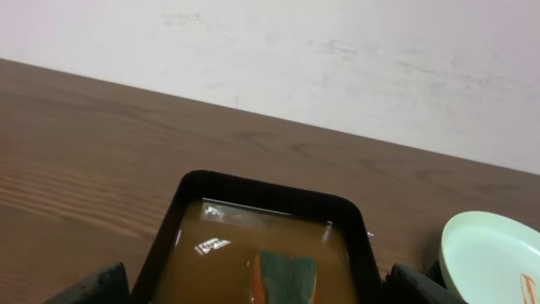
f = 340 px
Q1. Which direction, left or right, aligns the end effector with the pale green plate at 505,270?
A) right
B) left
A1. A

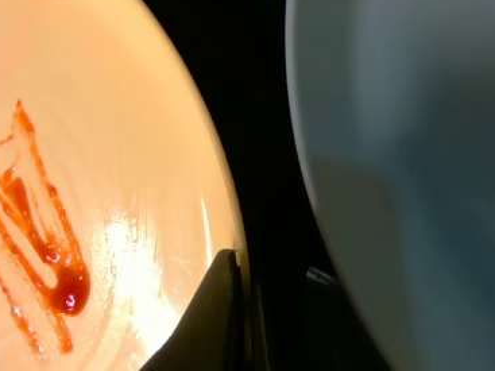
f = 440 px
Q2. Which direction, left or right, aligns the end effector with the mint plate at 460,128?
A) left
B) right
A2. B

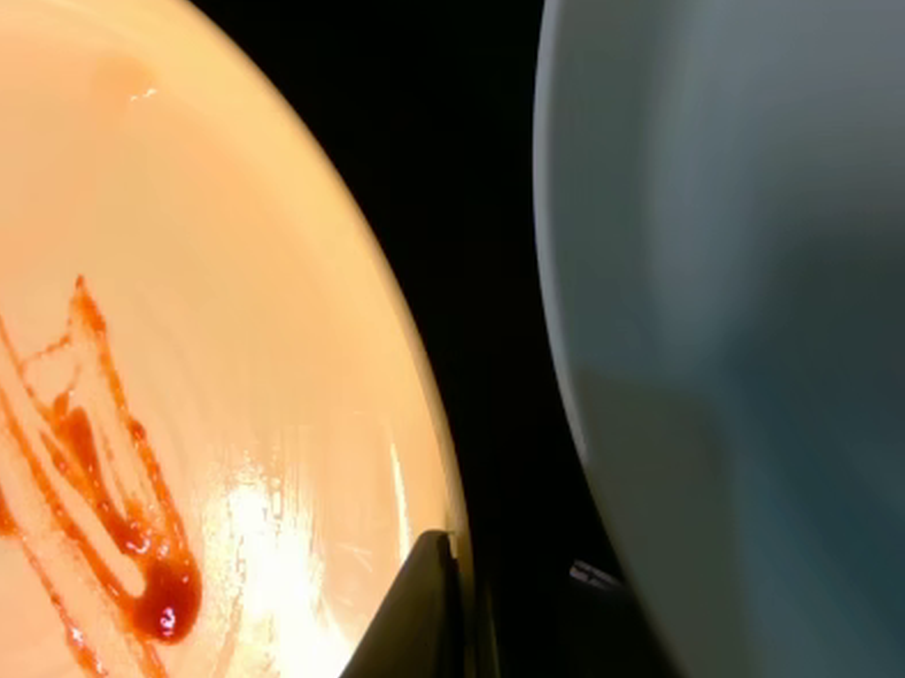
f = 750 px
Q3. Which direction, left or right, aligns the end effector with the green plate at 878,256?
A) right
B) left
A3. A

